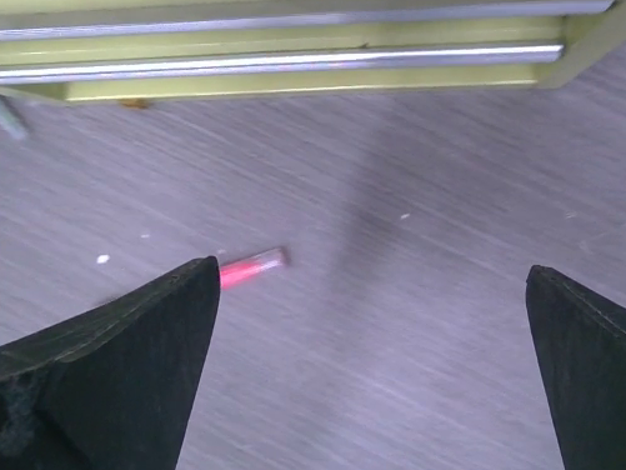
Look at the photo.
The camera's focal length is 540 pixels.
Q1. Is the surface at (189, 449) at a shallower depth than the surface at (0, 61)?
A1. nope

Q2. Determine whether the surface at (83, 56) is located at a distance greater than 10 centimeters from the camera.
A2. yep

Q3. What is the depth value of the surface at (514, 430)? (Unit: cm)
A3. The camera is 28.4 centimeters from the surface at (514, 430).

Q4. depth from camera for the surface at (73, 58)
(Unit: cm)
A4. It's about 23.1 centimeters away.

